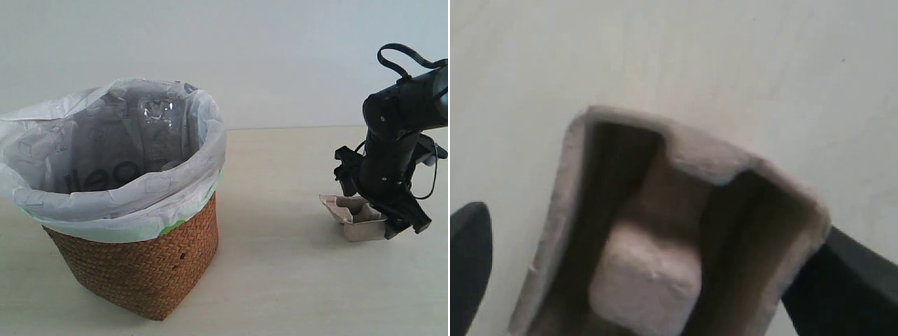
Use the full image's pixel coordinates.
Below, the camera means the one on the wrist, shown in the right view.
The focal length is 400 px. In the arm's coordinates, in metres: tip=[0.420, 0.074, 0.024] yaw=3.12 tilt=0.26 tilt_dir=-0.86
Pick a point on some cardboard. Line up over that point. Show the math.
Cardboard: at (651, 214)
Spot straight below the gripper: (631, 229)
Gap right in the picture ~ 0.006 m
Gap up in the picture ~ 0.006 m
Picture right, in the arm's axes = (cos(yaw), sin(yaw)) = (cos(3.12), sin(3.12)) = (-1.000, 0.022)
Picture up, in the arm's axes = (-sin(yaw), cos(yaw)) = (-0.022, -1.000)
Move = gap right * picture right + gap up * picture up = 0.006 * (-1.000, 0.022) + 0.006 * (-0.022, -1.000) = (-0.006, -0.006) m
New position = tip + move = (0.420, 0.074) + (-0.006, -0.006) = (0.414, 0.068) m
Distance to move = sqrt((-0.006)**2 + (-0.006)**2) = 0.008 m
Lined up to begin with (within 0.02 m)? 0.008 < 0.02, so yes
